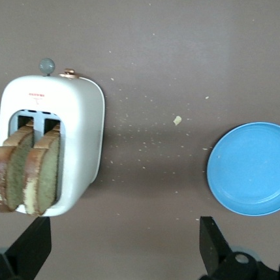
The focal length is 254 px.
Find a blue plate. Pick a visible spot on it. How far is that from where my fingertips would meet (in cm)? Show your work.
Where the fingertips would meet: pixel (126, 221), depth ~ 16.4 cm
Blue plate: pixel (257, 167), depth ~ 52.3 cm
Ahead = object depth - fingertip depth = 52.3 - 16.4 = 35.9 cm
Right of the fingertips ~ 25.1 cm
Down from the fingertips ~ 2.5 cm
Straight-line distance = sqrt(ahead**2 + right**2 + down**2) = sqrt(35.9**2 + 25.1**2 + 2.5**2) = 43.9 cm
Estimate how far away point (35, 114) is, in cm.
37.5
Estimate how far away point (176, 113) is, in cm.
52.0
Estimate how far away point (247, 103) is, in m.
0.509
